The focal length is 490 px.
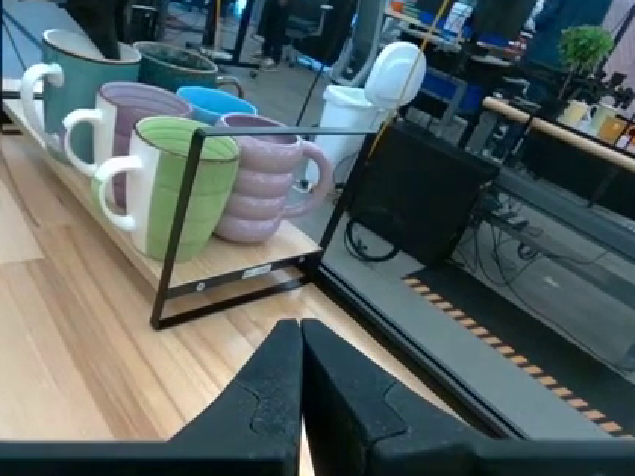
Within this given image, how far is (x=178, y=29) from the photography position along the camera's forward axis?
14.068 feet

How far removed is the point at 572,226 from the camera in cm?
252.7

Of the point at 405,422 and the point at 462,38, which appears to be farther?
the point at 462,38

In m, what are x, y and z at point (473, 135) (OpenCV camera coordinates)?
(0.890, -0.589, 2.966)

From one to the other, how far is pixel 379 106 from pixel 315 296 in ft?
7.551

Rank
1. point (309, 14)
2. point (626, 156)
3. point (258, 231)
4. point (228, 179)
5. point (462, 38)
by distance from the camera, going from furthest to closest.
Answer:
point (309, 14) > point (462, 38) > point (626, 156) > point (258, 231) > point (228, 179)

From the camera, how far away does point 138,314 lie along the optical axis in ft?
1.344

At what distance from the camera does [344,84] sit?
3310mm

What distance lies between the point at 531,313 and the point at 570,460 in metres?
2.787

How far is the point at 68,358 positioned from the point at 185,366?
89 millimetres

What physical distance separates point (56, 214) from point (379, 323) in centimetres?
35.7

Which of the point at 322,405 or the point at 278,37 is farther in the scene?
the point at 278,37

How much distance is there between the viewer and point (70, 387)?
324 millimetres

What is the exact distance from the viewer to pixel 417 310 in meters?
2.250

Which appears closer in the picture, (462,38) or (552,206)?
(552,206)

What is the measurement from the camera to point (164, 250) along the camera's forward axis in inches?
15.44

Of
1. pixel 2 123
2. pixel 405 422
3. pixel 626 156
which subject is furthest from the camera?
pixel 626 156

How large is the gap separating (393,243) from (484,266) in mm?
523

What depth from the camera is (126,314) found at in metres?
0.404

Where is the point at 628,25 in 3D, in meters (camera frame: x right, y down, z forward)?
(1.892, -1.306, 3.270)

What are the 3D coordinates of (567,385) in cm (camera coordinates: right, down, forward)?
(102.7, 61.5, 213.4)

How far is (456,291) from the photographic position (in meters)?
2.519

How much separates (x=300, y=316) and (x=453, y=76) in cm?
266.9
